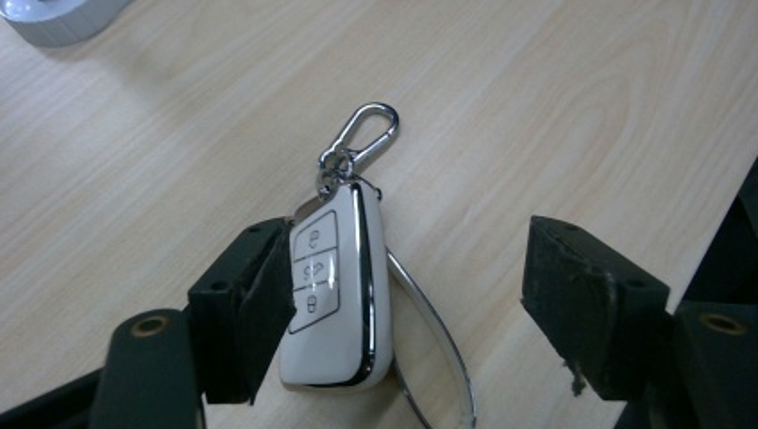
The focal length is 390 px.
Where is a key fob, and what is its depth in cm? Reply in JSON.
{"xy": [335, 354], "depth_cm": 11.7}
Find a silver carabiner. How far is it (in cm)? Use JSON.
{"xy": [344, 161], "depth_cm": 16.7}
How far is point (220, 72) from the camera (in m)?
0.198
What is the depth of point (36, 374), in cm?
14.1
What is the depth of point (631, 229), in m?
0.152
